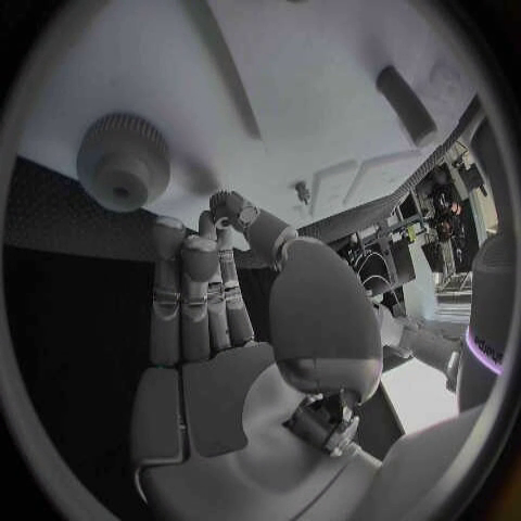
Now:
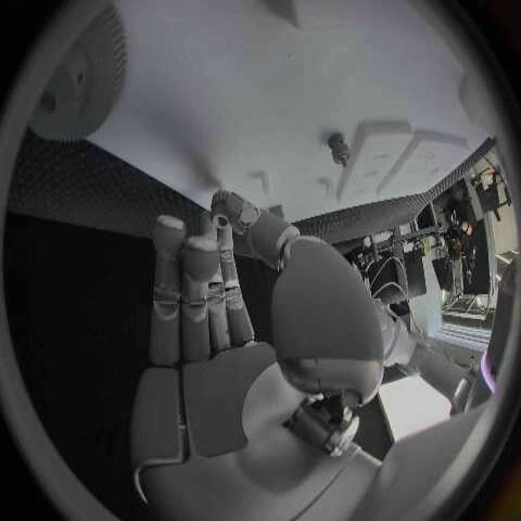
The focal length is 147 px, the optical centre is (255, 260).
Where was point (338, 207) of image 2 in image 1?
[314, 221]
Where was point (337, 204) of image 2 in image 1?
[312, 219]
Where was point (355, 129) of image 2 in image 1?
[312, 177]
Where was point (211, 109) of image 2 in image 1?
[219, 186]
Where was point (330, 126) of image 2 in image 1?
[294, 179]
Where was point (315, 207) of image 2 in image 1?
[294, 224]
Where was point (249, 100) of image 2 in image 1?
[241, 179]
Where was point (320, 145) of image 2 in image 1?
[290, 189]
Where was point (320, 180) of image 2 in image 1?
[295, 207]
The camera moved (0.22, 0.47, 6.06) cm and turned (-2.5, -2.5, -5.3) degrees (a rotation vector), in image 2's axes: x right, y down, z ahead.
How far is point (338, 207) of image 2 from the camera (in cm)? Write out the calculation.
Same point in image 1: (314, 221)
Lens distortion: too large to triangulate
Depth ~ 21.7 cm
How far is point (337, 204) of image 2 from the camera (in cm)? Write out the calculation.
Same point in image 1: (312, 219)
Lens distortion: too large to triangulate
Depth ~ 20.4 cm
